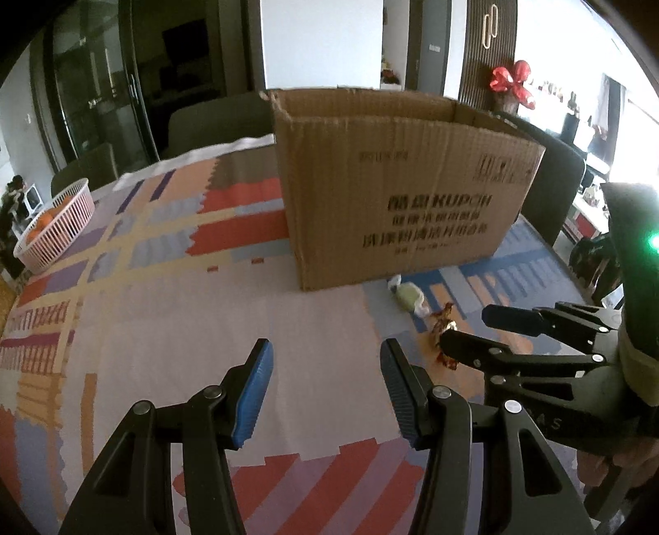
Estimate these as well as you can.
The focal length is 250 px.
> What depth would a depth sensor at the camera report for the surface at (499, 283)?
0.235 m
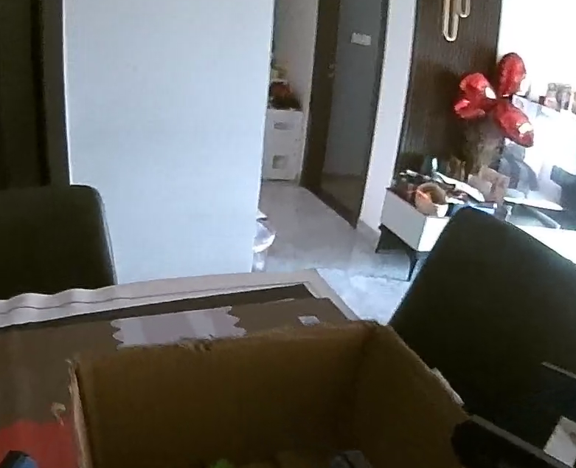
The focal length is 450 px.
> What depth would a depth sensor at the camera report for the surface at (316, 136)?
3.672 m
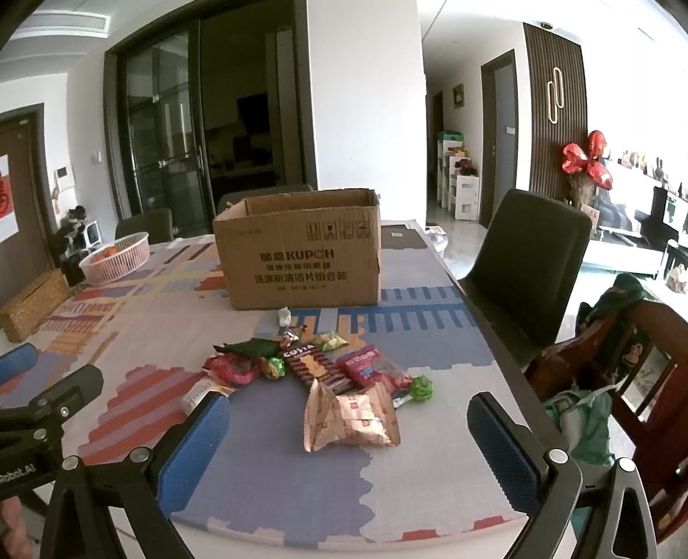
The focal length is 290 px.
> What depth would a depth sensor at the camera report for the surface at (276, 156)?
1.719 m
